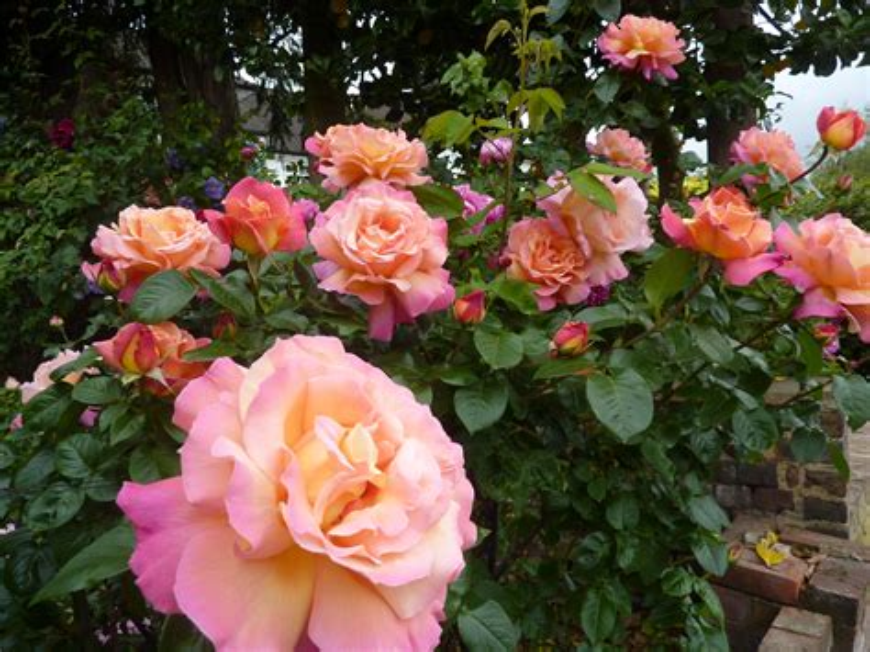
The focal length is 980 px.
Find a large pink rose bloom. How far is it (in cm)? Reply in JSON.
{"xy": [384, 256], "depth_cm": 66.6}
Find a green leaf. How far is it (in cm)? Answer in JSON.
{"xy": [92, 564], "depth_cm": 54.4}
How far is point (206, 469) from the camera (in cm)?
46.3
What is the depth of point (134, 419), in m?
0.662
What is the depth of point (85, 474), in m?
0.681
